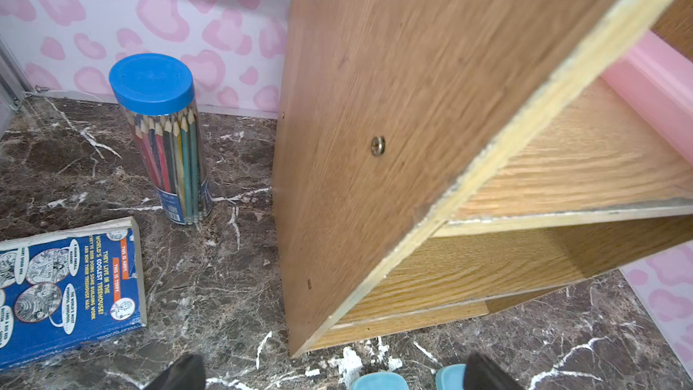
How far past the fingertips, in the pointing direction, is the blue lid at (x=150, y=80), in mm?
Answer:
The blue lid at (x=150, y=80) is 214 millimeters ahead.
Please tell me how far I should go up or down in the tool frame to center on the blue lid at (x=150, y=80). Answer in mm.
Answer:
You'd move 74 millimeters up.
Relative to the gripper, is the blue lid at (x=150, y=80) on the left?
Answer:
Yes.
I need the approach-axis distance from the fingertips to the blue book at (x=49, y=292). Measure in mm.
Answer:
168 millimeters forward.
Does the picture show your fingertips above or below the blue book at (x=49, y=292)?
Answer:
The fingertips appear below the blue book at (x=49, y=292) in the picture.
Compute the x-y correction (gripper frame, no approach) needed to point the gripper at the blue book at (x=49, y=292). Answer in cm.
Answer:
Move 30.7 centimeters left and 12.0 centimeters down.
